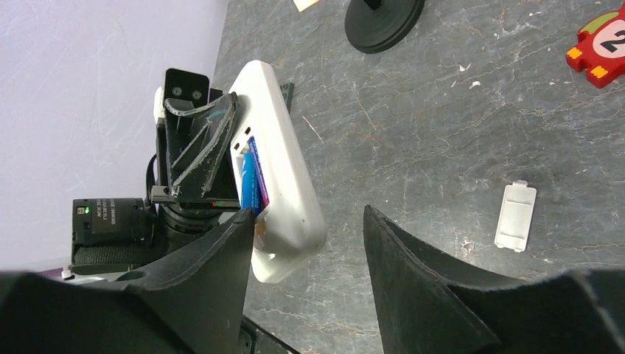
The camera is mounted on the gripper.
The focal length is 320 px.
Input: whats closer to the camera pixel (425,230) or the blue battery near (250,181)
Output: blue battery near (250,181)
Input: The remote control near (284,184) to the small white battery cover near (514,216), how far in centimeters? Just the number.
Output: 23.4
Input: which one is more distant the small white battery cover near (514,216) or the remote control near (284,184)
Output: small white battery cover
